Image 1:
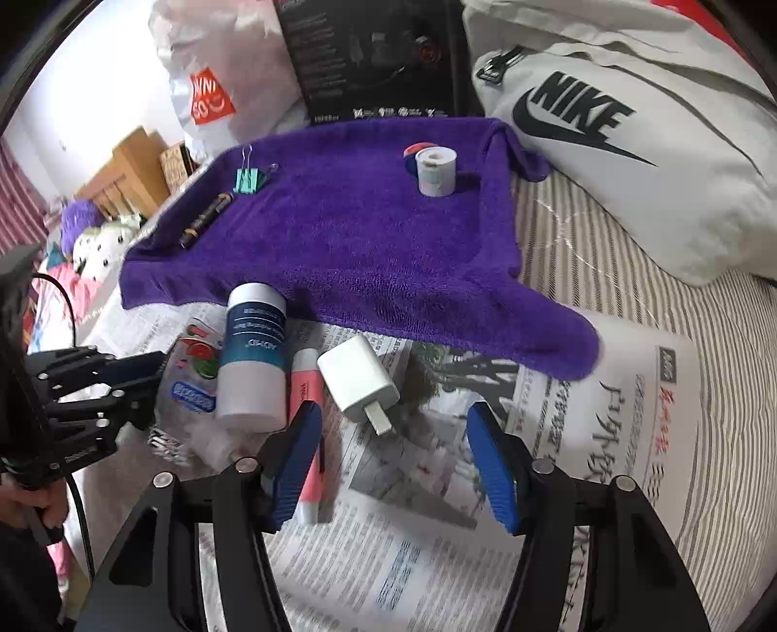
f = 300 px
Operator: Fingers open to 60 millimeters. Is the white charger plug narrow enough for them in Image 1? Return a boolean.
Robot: True
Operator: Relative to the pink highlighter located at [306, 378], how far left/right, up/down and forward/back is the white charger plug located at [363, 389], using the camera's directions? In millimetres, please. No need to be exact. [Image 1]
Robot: 31 to the right, 0 down, 23 back
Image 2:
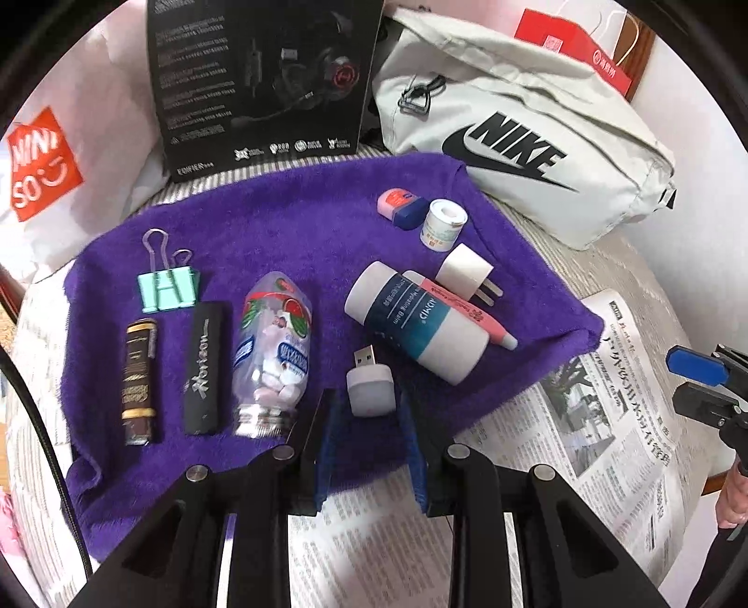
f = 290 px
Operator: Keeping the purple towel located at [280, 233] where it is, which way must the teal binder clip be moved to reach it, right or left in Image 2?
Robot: right
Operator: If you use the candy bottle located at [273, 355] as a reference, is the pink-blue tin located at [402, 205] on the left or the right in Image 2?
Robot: right
